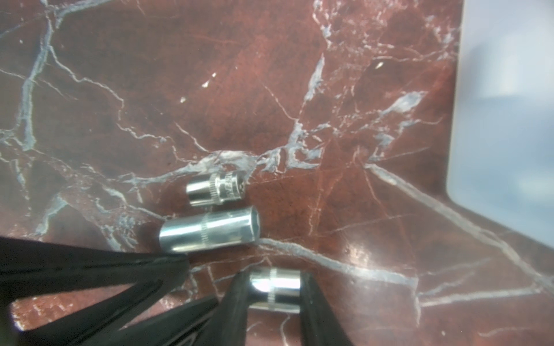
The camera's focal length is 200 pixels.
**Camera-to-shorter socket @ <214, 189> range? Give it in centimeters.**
10cm

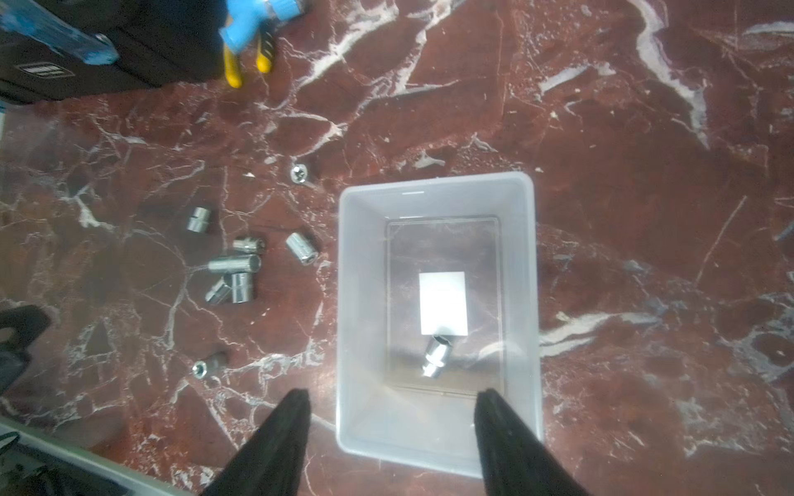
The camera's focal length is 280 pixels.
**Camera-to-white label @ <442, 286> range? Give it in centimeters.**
22cm

